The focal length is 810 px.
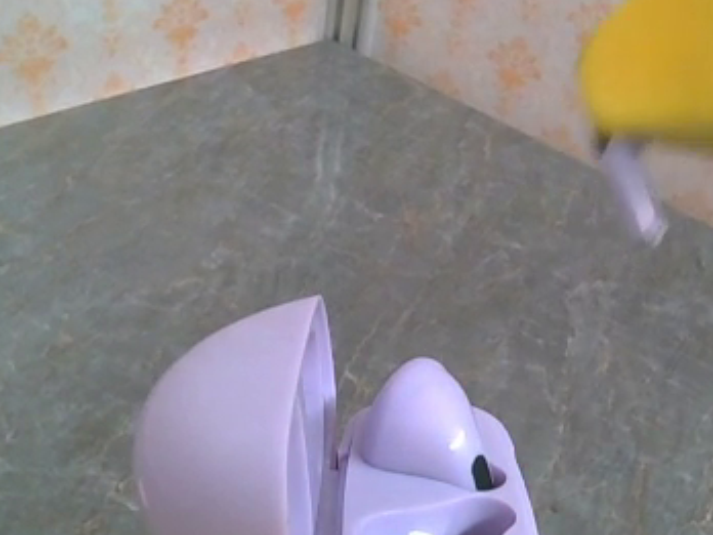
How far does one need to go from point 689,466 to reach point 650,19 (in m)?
0.362

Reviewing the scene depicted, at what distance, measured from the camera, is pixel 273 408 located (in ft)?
0.218

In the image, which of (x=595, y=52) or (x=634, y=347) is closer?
(x=595, y=52)

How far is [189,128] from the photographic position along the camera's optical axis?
65.0 cm

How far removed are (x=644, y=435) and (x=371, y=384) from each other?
0.157m

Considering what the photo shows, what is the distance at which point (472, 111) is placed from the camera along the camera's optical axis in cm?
75.3

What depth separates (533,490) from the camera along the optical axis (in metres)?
0.397

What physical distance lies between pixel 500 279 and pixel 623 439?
14.7 centimetres

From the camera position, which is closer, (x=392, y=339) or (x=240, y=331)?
(x=240, y=331)

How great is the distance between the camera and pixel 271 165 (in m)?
0.622

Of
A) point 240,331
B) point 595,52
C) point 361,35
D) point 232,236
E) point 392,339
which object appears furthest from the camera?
point 361,35

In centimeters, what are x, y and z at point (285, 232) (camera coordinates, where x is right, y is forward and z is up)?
(-4.7, 55.2, 2.3)

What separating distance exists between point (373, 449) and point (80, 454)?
32.8cm

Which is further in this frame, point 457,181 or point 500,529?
point 457,181

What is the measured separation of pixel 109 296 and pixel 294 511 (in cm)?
43.3

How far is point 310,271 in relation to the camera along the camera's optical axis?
521 millimetres

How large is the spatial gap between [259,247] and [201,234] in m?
0.038

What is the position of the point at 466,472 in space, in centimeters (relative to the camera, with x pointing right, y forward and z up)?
(1.2, 8.4, -2.2)

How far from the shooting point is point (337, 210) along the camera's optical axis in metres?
0.583

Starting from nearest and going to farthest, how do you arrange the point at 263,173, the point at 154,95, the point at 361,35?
the point at 263,173
the point at 154,95
the point at 361,35

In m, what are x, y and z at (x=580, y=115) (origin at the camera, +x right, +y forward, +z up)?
(0.212, 0.752, 0.142)

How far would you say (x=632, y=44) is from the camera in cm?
12.7

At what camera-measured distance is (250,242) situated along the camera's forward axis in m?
0.537
